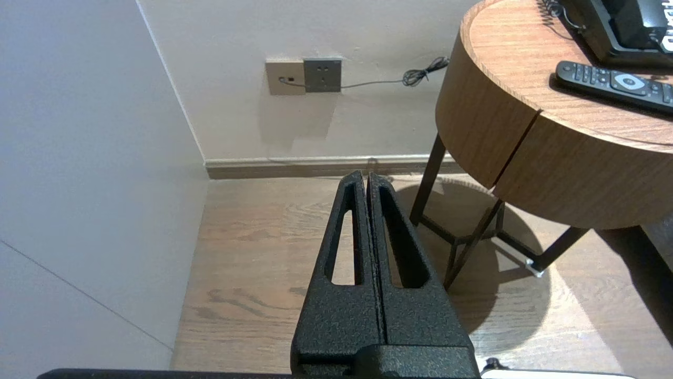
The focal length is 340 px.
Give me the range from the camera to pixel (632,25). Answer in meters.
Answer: about 0.432 m
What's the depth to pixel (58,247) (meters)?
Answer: about 0.458 m
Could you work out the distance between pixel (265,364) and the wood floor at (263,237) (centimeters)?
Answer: about 33.7 cm
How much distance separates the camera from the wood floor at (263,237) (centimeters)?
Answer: about 97.3 cm
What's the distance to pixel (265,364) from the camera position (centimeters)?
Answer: about 76.3 cm
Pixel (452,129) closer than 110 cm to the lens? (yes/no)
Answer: yes
